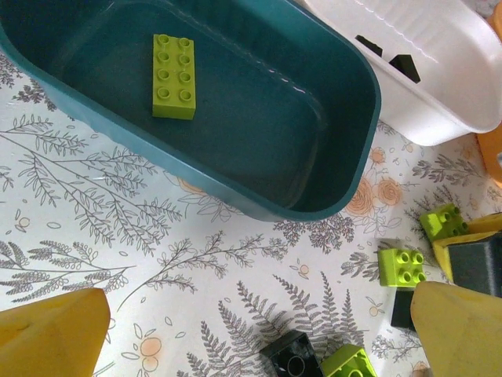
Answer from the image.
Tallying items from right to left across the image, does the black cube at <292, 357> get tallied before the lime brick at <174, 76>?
Yes.
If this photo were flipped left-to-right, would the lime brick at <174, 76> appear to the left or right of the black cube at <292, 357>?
Right.
